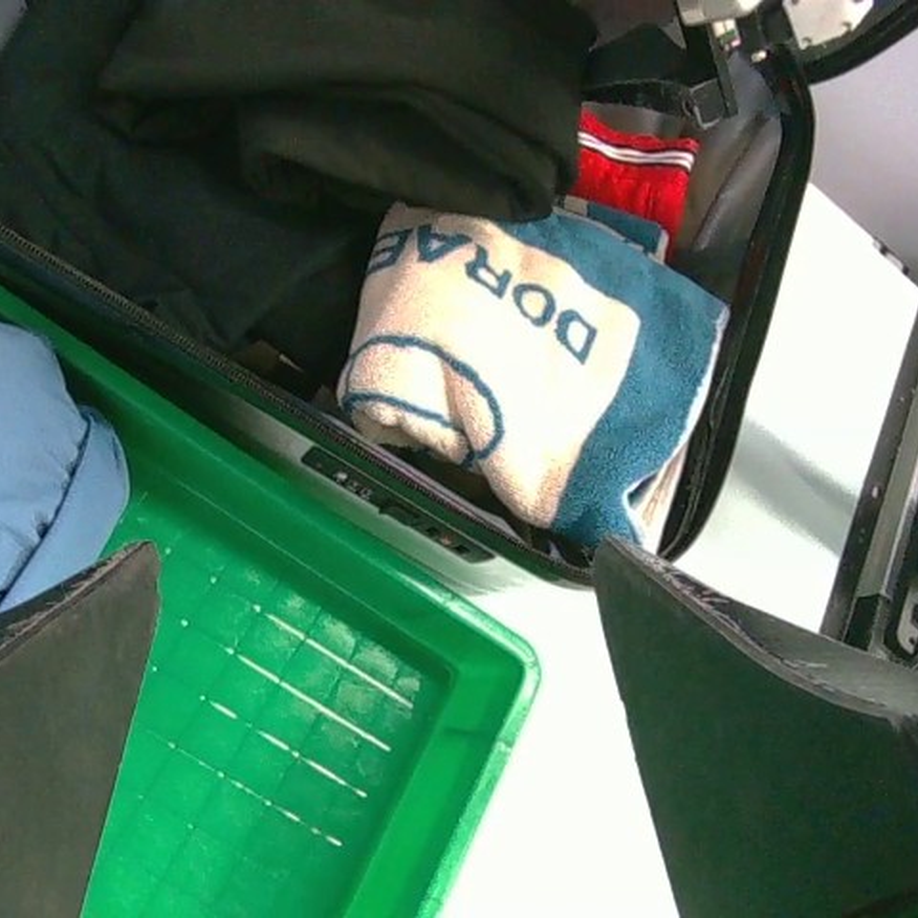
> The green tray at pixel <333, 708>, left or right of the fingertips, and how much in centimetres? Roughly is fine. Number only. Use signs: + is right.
-2
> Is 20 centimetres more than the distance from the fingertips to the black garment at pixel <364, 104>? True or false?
false
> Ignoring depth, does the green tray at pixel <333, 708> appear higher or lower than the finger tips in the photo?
lower
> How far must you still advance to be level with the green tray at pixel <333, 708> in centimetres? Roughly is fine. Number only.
6
